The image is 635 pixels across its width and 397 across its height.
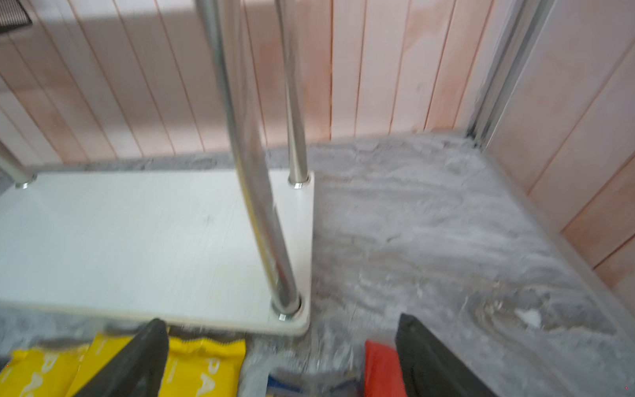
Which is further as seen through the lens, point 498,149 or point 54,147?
point 54,147

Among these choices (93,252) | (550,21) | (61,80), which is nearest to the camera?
(93,252)

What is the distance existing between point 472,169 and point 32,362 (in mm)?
651

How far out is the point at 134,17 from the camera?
1.241 feet

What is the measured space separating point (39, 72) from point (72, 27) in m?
0.130

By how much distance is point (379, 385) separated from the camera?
0.260 metres

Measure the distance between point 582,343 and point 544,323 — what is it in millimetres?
29

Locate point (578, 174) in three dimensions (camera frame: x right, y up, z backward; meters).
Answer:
(0.299, 0.028, -0.352)

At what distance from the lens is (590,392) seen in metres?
0.285

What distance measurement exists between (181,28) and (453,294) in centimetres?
52.7

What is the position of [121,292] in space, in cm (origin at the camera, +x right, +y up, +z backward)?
(-21.5, -9.6, -26.8)

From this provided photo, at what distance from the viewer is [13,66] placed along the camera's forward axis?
413 mm

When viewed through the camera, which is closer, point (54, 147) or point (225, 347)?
point (225, 347)

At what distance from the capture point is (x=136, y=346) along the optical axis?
76mm

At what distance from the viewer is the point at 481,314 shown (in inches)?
12.90

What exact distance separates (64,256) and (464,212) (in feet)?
1.804

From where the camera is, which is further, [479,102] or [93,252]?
[479,102]

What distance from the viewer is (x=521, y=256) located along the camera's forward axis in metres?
0.377

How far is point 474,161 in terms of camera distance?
50.5cm

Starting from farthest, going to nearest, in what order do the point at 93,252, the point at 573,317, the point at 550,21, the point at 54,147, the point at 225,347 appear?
the point at 54,147 → the point at 550,21 → the point at 573,317 → the point at 93,252 → the point at 225,347

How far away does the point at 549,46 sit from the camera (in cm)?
36.7

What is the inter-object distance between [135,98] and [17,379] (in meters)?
0.424

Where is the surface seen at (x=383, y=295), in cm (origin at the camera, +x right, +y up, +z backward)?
(7.5, -10.7, -33.6)
